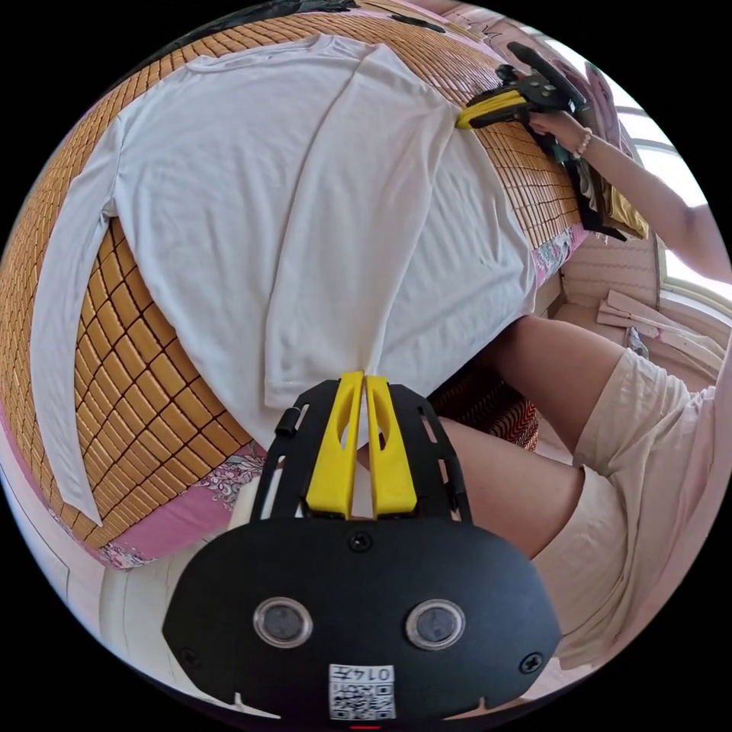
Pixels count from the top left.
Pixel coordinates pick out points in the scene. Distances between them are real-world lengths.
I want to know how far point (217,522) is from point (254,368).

around 26.6 cm

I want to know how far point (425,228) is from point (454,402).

around 46.7 cm

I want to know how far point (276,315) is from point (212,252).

around 9.3 cm

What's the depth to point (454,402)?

around 57.3 cm

